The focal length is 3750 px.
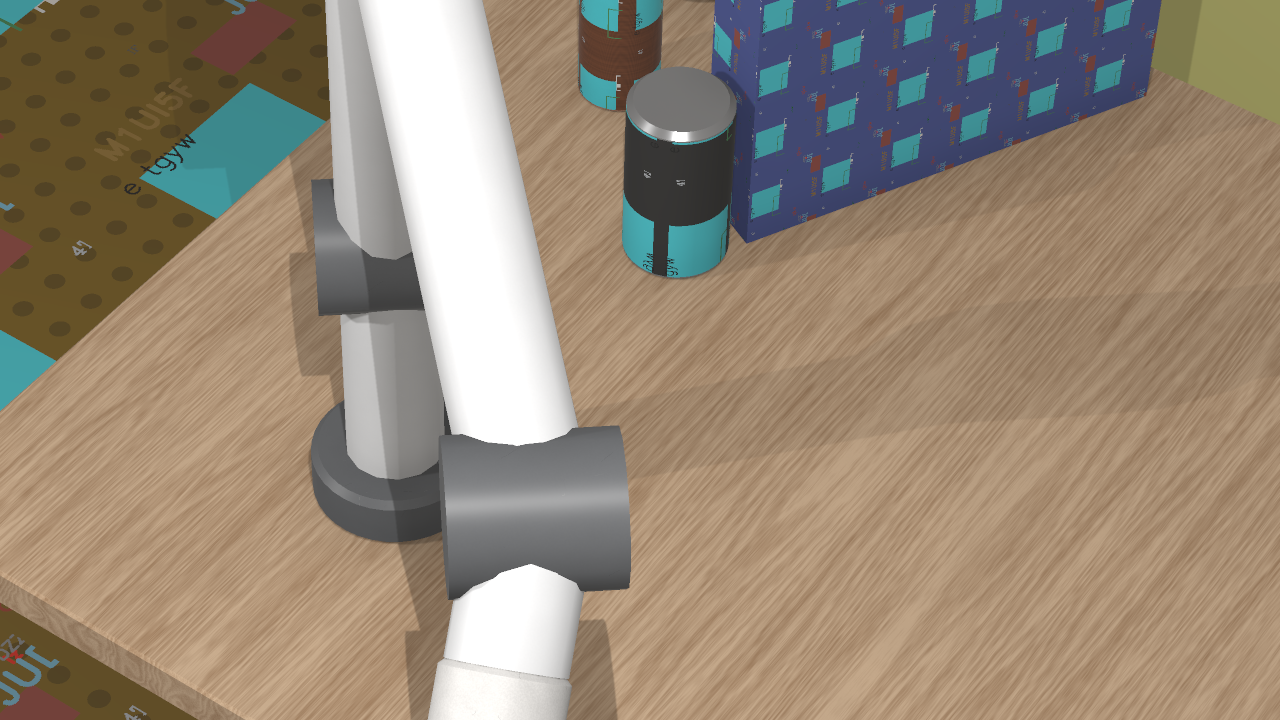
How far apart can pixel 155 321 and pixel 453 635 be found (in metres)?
0.660

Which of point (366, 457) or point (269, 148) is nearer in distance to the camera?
point (366, 457)

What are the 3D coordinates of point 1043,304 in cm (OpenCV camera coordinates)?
(24.7, -3.4, 229.1)

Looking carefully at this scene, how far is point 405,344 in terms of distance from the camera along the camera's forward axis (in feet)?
6.741

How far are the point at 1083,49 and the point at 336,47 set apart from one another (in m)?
0.647

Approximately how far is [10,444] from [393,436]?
0.245 metres

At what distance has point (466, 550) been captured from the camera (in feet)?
5.356

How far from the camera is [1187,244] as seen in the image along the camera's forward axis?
2330 mm

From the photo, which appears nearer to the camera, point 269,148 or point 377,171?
point 377,171

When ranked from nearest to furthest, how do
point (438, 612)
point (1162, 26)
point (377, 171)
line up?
1. point (377, 171)
2. point (438, 612)
3. point (1162, 26)

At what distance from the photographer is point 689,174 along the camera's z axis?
2.231m

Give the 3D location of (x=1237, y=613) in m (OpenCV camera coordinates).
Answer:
(0.339, 0.144, 2.124)

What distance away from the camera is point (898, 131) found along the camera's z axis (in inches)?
91.38

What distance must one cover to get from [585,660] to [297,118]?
1.430 metres

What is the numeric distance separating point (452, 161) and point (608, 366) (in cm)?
57.4

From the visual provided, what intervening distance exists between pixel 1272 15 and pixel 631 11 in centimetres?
65.7

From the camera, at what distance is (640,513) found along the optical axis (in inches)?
85.23

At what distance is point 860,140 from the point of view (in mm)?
2308

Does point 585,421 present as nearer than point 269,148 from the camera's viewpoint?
Yes

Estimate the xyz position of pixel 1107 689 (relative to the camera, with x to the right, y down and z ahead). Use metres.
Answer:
(0.260, 0.183, 2.083)

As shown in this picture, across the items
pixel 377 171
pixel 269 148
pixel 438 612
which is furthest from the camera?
pixel 269 148

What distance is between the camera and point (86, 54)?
3489 mm

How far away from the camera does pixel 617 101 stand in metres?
2.390
